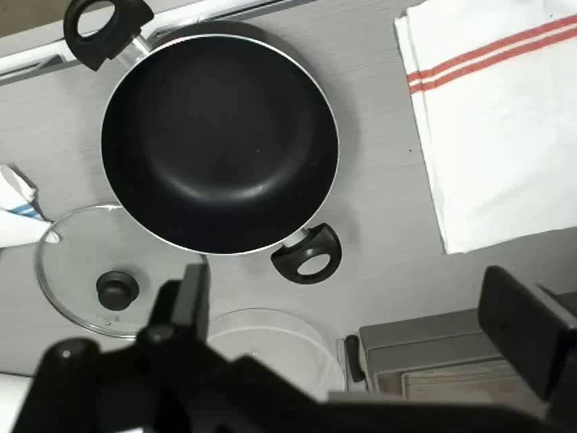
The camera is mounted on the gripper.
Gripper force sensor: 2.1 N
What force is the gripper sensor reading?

The gripper force sensor reads 2.1 N.

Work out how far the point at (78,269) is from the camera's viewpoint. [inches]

27.5 inches

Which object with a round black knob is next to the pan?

The glass lid is next to the pan.

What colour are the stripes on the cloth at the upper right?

The stripes are red.

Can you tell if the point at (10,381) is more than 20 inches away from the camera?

Yes

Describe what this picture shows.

A robot's gripper is above a grey surface with a two-handled black pan, a clear glass lid, folded white cloth with red stripes and a few other items.

